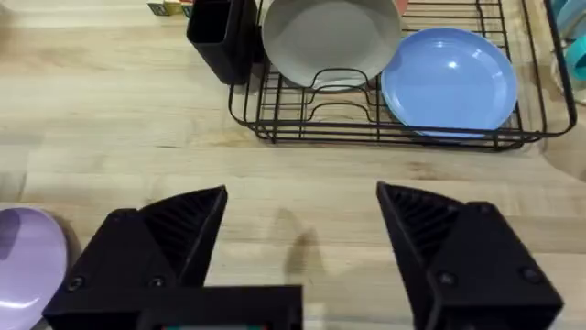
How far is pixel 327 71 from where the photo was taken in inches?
19.09

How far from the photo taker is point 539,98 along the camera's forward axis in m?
0.49

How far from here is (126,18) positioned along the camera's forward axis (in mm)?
598

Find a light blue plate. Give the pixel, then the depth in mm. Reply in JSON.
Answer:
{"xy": [450, 82], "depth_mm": 476}

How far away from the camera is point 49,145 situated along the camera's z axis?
0.52 m

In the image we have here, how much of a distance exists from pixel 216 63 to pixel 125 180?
22.0 cm

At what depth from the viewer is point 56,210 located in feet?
1.59

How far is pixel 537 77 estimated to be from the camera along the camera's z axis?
0.50 metres

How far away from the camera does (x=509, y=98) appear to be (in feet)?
1.46

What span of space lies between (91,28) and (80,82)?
0.11 m

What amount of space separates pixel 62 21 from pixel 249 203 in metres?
0.50

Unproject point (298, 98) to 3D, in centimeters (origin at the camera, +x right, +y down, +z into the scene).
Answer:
(0.3, -9.5, 51.5)

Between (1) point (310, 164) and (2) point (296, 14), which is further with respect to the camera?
(1) point (310, 164)

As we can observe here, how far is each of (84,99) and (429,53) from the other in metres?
0.55

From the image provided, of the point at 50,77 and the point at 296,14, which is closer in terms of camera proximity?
the point at 296,14

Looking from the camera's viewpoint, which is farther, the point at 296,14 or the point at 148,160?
the point at 148,160

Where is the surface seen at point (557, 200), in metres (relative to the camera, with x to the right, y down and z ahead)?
(0.340, 0.052, 0.437)

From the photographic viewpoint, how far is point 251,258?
1.447ft
